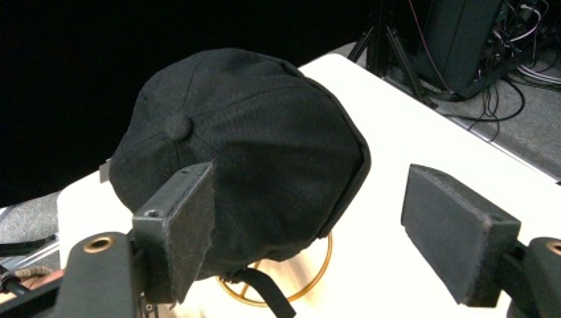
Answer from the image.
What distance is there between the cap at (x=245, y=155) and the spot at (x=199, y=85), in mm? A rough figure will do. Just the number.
51
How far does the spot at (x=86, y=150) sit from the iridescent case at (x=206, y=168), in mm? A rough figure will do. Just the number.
not in view
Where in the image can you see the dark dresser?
dark dresser not visible
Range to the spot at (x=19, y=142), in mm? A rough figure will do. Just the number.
980
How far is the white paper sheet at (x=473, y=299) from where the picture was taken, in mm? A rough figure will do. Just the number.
not found
